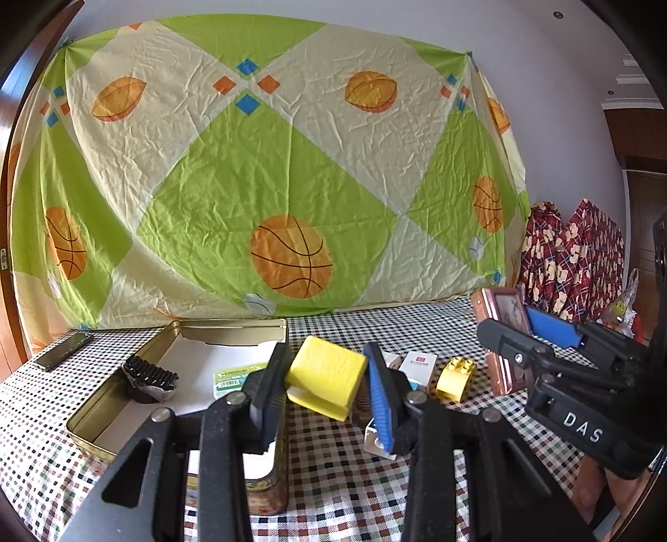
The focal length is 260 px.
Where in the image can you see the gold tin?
[104,390]

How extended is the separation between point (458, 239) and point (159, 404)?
67.9 centimetres

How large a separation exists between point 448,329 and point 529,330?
12.82 inches

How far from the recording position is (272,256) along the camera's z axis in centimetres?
45.9

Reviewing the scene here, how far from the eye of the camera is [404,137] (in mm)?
484

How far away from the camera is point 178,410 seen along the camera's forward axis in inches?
8.71

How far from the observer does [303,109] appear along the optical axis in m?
0.413

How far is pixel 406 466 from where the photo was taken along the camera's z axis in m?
0.168

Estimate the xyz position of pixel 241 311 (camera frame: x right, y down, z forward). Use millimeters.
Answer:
(-172, 55, 497)

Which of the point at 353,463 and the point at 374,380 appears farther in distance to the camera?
the point at 353,463

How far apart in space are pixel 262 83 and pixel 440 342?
0.591 metres

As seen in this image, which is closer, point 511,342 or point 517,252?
point 511,342

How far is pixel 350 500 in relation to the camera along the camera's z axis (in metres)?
0.137

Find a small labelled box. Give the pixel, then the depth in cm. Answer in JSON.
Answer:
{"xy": [234, 375], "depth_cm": 25.8}

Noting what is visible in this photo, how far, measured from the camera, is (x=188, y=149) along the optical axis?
1.207 feet

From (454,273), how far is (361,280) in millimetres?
260

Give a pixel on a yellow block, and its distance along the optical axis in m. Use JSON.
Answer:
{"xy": [327, 375], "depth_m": 0.098}

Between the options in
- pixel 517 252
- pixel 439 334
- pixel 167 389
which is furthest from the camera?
pixel 517 252

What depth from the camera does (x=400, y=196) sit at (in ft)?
1.668

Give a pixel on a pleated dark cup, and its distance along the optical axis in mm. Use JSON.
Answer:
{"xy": [148, 377], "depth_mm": 215}

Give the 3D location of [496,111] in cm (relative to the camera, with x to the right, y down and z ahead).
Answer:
(54.3, -55.4, 53.2)
